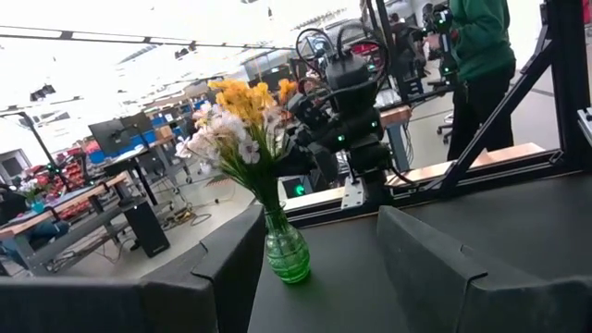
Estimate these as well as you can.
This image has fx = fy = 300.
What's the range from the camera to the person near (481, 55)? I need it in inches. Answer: 58.4
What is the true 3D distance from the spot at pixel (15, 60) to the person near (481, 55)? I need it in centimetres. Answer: 553.5
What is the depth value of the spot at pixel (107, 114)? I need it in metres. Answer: 5.010
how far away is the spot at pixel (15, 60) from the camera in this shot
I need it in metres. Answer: 4.084
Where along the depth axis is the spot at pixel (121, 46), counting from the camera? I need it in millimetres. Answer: 5036
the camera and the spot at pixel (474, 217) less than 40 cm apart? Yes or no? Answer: No
